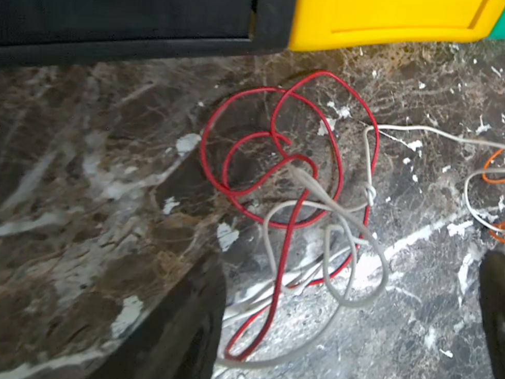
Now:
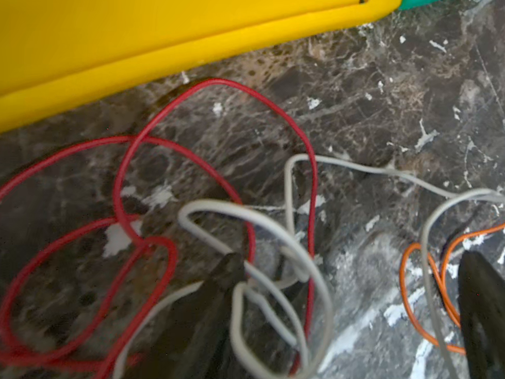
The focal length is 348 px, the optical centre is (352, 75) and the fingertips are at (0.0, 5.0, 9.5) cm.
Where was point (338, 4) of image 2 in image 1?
[458, 27]
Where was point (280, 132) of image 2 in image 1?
[403, 96]
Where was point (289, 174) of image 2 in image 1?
[405, 122]
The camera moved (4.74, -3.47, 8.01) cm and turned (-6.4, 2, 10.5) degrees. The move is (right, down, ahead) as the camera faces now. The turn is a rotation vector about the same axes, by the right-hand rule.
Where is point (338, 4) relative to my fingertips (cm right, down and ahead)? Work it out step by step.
In image 1: (458, 27)
Lens distortion: small
Corrected for the turn = (458, 27) rotated by (6.4, -2, -10.5) degrees = (433, -30)
Parallax in x = 433 - 338 = 95 px
Pixels from centre = 433 - 352 = 81 px
Depth = (focal length * move right - pixels from centre * move ahead) / parallax = (348 * 4.74 - 81 * 8.01) / 95 = (1649.52 - 648.81) / 95 = 1000.71 / 95 = 10.5 cm
Right of the camera = (x - centre x) * depth / focal length = (338 - 352) * 10.5 / 348 = -0.4 cm
Down from the camera = (y - centre y) * depth / focal length = (4 - 75) * 10.5 / 348 = -2.1 cm
Offset = (right, down, depth) - fingertips = (-0.4, -2.1, 10.5) - (0.0, 5.0, 9.5) = (-0.4, -7.1, 1.0) cm
Would closing now pinch that exact spot? no
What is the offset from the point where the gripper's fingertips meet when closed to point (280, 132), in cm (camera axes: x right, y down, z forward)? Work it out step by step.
In image 1: (403, 96)
Lens distortion: small
Corrected for the turn = (403, 96) rotated by (6.4, -2, -10.5) degrees = (390, 49)
Parallax in x = 390 - 280 = 110 px
Pixels from centre = 390 - 352 = 38 px
Depth = (focal length * move right - pixels from centre * move ahead) / parallax = (348 * 4.74 - 38 * 8.01) / 110 = (1649.52 - 304.38) / 110 = 1345.14 / 110 = 12.2 cm
Right of the camera = (x - centre x) * depth / focal length = (280 - 352) * 12.2 / 348 = -2.5 cm
Down from the camera = (y - centre y) * depth / focal length = (132 - 75) * 12.2 / 348 = 2.0 cm
Offset = (right, down, depth) - fingertips = (-2.5, 2.0, 12.2) - (0.0, 5.0, 9.5) = (-2.5, -3.0, 2.7) cm
Would closing now pinch that exact spot? no
